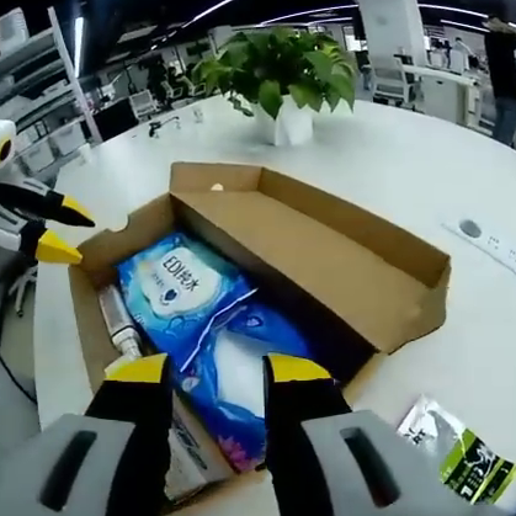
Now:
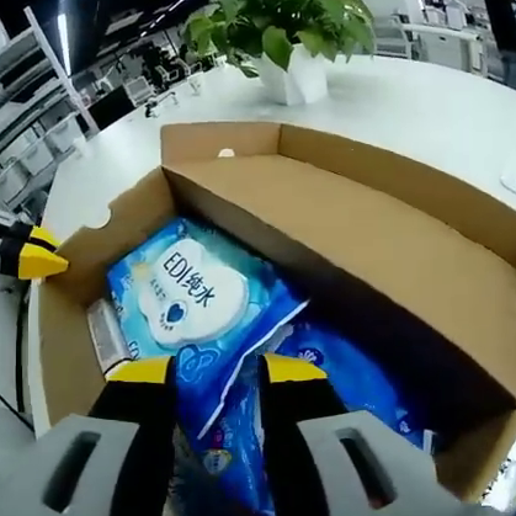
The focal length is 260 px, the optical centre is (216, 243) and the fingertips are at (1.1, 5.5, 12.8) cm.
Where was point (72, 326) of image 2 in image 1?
[87, 302]
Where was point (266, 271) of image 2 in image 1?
[234, 271]
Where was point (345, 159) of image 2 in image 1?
[306, 200]
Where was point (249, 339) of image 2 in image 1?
[217, 309]
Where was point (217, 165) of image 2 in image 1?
[209, 196]
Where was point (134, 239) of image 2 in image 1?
[142, 244]
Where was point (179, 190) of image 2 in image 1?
[179, 212]
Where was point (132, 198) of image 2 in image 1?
[145, 214]
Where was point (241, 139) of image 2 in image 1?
[230, 178]
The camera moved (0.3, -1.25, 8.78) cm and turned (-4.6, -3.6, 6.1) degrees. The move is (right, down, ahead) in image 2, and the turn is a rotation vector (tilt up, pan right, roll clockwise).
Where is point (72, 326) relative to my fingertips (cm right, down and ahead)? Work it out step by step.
In image 1: (87, 302)
Lens distortion: too large to triangulate
Depth ≈ 18.5 cm
Right of the camera ≈ -12.1 cm
Down from the camera ≈ 7.0 cm
From the fingertips = (right, down, depth) - fingertips = (-12.1, 7.0, 18.5) - (1.1, 5.5, 12.8) = (-13.2, 1.5, 5.7) cm
If I closed now, would that point be between the fingertips? no
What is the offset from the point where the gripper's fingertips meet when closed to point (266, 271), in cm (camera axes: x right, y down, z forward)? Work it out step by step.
In image 1: (234, 271)
Lens distortion: small
Corrected for the turn = (234, 271) rotated by (4.6, 3.6, -6.1) degrees = (252, 247)
Shift in y = 247 - 271 = -24 px
Pixels from centre = 247 - 243 = 4 px
Depth = (focal length · move down - pixels from centre · move ahead) / shift = (260 · (-1.25) - 4 · 8.78) / (-24) = (-325 - 35.12) / (-24) = -360.12 / (-24) = 15.0 cm
Right of the camera = (x - centre x) · depth / focal length = (266 - 216) · 15.0 / 260 = 2.9 cm
Down from the camera = (y - centre y) · depth / focal length = (271 - 243) · 15.0 / 260 = 1.6 cm
From the fingertips = (right, down, depth) - fingertips = (2.9, 1.6, 15.0) - (1.1, 5.5, 12.8) = (1.8, -3.9, 2.2) cm
If I closed now, would that point be between the fingertips? no
